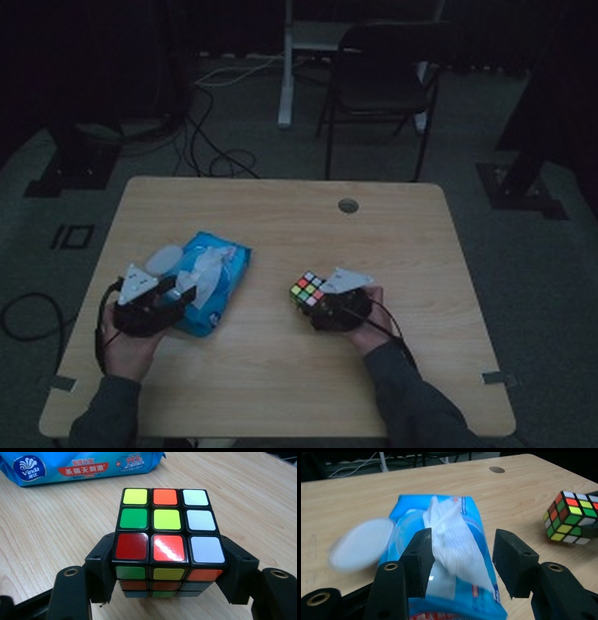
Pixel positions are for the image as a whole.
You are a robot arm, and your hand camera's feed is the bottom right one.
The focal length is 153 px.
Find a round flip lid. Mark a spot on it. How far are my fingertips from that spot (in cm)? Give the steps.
Where the fingertips would meet: pixel (462, 546), depth ≈ 11.4 cm
Round flip lid: pixel (361, 543), depth ≈ 16.5 cm
Ahead = object depth − fingertip depth = 16.5 − 11.4 = 5.1 cm
Right of the fingertips ≈ -10.6 cm
Down from the fingertips ≈ 0.1 cm
Total distance = √(ahead² + right² + down²) = √(5.1² + (-10.6)² + 0.1²) = 11.8 cm
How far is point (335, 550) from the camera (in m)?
0.16
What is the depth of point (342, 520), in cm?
27.1
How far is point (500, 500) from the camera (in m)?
0.35
